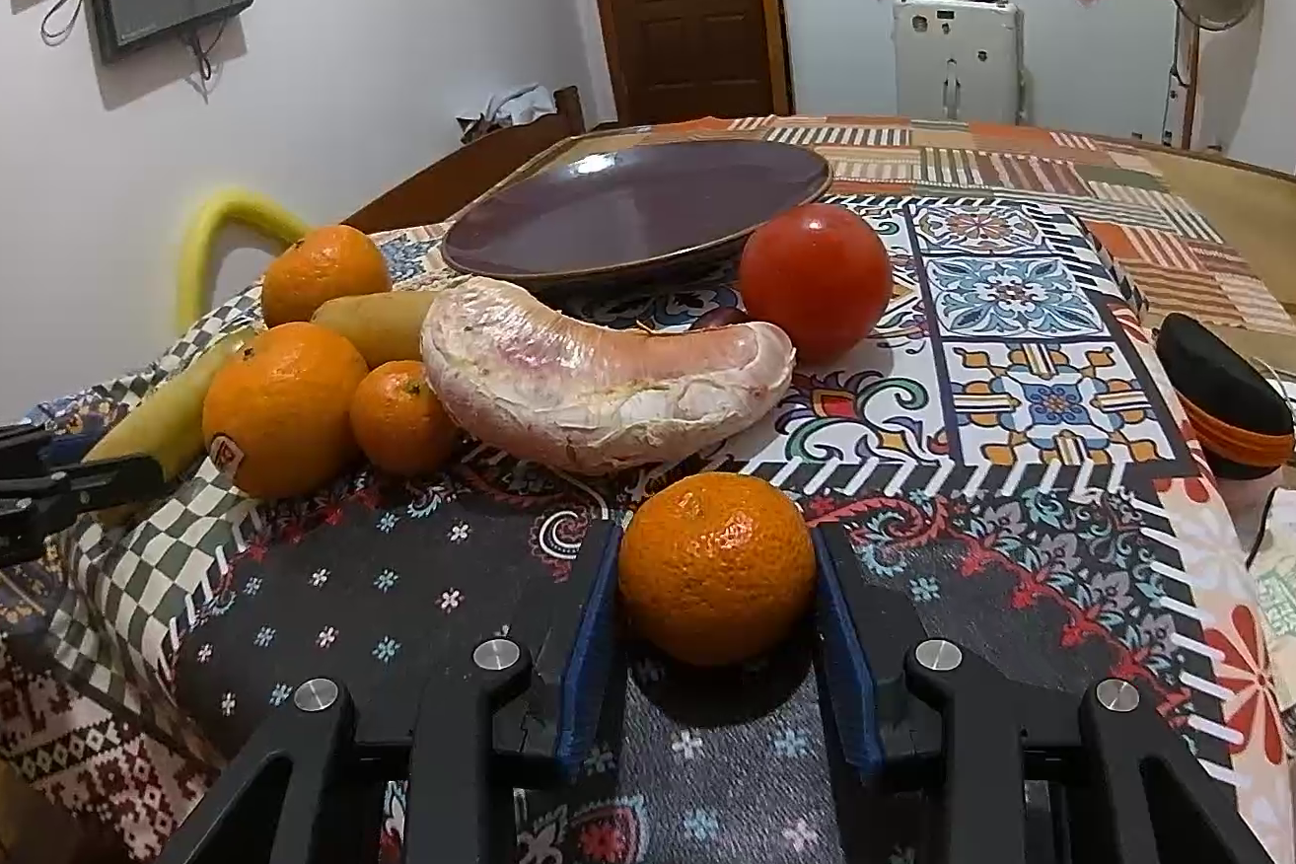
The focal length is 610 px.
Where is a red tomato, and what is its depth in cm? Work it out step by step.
Location: (813, 270)
Edges: (760, 226), (872, 327)
Span in the image = √((872 − 760)² + (327 − 226)²) = 151 px
Real span ≈ 4.6 cm
Depth = focal length × real span ÷ span in the image = 610 × 4.6 ÷ 151 = 18.6 cm
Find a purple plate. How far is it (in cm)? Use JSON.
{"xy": [648, 208], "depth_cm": 31.0}
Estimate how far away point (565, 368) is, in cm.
15.3
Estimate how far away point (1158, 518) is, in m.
0.120
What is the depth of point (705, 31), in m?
2.397
